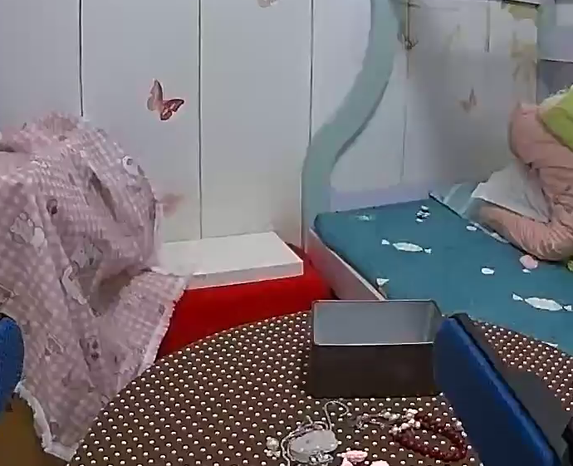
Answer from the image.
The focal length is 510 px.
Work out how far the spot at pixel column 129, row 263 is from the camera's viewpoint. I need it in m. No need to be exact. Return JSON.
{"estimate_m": 1.37}
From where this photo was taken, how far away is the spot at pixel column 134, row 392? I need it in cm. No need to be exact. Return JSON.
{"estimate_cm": 51}
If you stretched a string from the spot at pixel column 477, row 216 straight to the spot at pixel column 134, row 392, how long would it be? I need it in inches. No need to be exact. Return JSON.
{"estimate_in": 62}
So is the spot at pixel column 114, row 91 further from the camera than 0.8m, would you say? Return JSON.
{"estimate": true}
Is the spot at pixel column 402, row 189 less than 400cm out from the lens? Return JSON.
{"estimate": true}
